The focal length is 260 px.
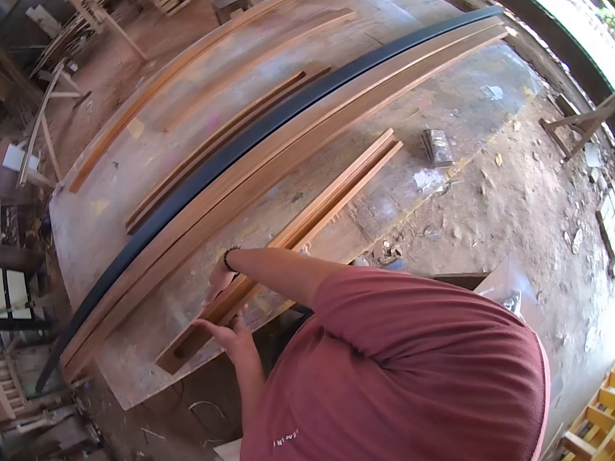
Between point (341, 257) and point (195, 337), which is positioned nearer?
point (195, 337)

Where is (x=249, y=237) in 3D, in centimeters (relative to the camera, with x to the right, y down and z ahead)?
(-16.4, 1.9, 71.7)

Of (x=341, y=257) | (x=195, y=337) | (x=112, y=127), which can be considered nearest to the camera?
(x=195, y=337)

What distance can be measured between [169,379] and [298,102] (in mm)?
1019

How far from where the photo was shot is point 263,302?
0.687m

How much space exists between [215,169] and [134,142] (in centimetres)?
48.0

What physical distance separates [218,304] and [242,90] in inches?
27.90

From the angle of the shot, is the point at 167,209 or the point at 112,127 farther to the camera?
the point at 112,127

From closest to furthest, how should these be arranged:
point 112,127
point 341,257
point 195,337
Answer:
point 195,337 → point 341,257 → point 112,127

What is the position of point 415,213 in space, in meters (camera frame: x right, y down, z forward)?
(0.651, -0.107, 1.446)

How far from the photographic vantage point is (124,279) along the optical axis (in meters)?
0.710

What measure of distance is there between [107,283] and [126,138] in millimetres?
604

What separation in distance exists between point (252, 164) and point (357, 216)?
0.333 meters

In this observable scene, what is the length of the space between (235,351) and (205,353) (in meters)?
0.233

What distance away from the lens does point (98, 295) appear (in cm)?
70.6

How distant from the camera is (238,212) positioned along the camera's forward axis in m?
0.718

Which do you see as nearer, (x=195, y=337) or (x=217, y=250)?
(x=195, y=337)

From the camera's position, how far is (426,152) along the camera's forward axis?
680 mm

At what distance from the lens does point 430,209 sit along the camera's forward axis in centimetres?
143.3

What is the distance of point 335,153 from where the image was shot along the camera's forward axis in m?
0.717

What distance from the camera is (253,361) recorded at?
1.653ft

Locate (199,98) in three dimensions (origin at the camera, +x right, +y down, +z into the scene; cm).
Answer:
(-40.7, -50.8, 82.3)

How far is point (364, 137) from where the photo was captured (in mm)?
717
